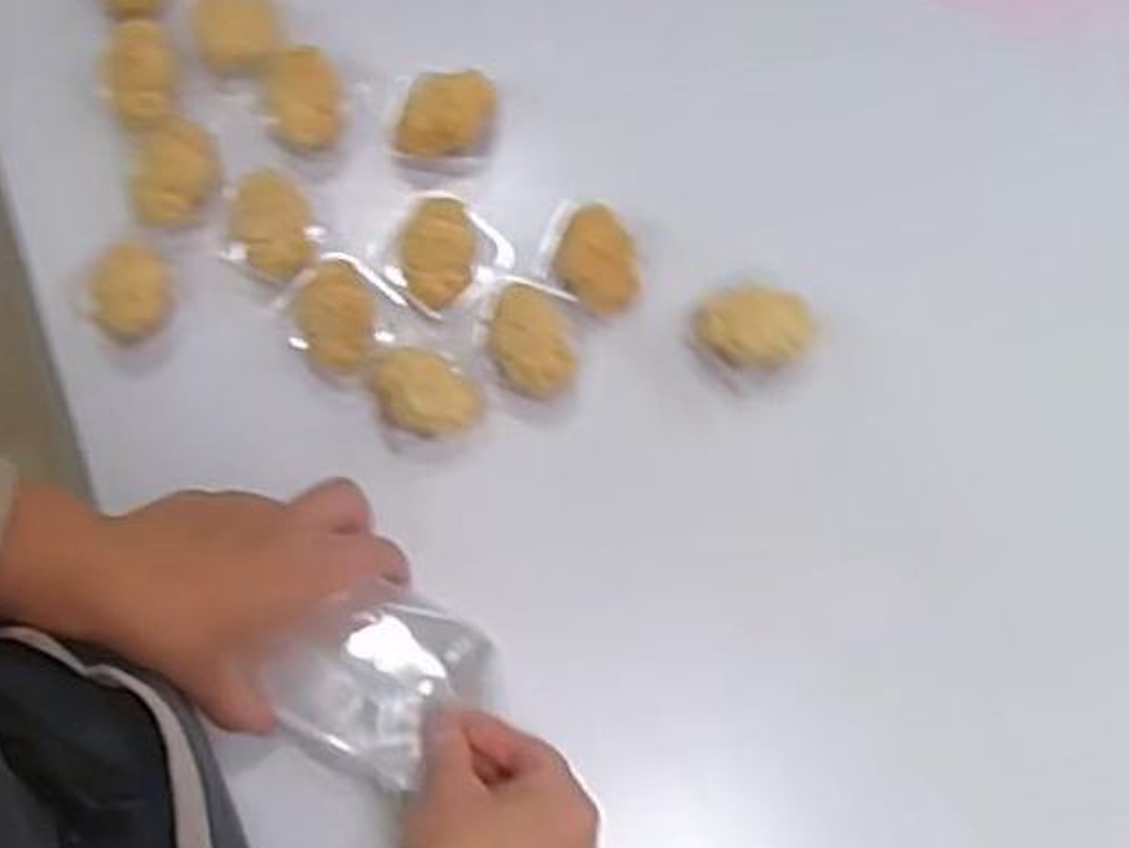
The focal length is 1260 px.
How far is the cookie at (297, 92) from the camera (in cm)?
61.4
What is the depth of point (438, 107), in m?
0.596
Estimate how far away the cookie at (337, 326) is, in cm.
58.0
